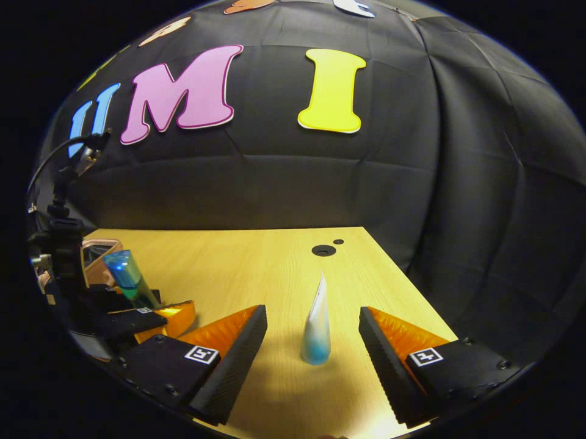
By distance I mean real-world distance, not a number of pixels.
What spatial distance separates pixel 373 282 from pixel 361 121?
44.5cm

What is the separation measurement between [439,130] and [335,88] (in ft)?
1.188

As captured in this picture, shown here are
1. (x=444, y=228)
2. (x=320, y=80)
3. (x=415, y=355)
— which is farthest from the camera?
(x=444, y=228)

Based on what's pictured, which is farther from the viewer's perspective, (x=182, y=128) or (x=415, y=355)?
(x=182, y=128)

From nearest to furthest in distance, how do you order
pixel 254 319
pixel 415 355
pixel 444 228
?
pixel 415 355 → pixel 254 319 → pixel 444 228

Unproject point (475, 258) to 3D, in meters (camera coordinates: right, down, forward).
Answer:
(0.536, 0.128, 0.376)

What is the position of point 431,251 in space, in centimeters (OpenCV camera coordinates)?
(46.0, 12.1, 52.8)

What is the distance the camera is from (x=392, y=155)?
1.569 ft

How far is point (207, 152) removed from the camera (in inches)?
17.42

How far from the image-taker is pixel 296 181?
0.509m

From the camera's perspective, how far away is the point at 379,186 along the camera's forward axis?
525mm

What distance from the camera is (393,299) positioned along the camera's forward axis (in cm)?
26.6

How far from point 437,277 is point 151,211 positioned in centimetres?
99.4

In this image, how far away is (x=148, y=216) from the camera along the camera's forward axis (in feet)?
1.771

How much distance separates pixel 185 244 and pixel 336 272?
40.9 cm

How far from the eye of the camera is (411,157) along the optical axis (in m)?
0.479

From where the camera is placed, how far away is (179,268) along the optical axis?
37.0 cm

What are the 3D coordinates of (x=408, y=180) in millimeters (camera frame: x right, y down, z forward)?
(348, -138, 512)

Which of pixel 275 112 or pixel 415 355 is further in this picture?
pixel 275 112

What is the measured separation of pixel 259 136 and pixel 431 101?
553 millimetres

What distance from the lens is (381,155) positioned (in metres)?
0.478

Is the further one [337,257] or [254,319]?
[337,257]

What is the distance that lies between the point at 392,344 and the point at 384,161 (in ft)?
1.739
